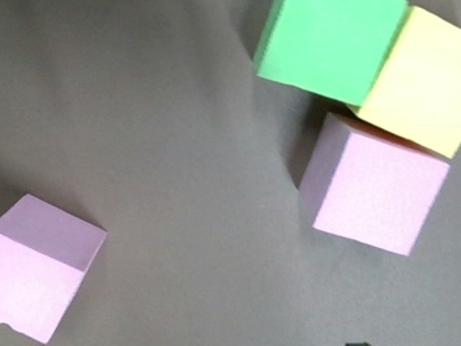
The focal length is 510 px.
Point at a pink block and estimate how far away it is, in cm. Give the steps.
Position in the image: (37, 252)
Endpoints: (2, 321), (59, 209)
Size in the image = √((59 - 2)² + (321 - 209)²) = 126 px
Actual size ≈ 7.9 cm
Depth = focal length · actual size / size in the image = 510 · 7.9 / 126 = 32.0 cm
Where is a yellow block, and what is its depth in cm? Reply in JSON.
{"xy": [440, 73], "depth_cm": 26.7}
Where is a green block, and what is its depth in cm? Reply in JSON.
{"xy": [333, 26], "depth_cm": 25.9}
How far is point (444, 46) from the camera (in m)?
0.262
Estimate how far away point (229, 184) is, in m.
0.345
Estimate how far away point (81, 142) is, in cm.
33.8
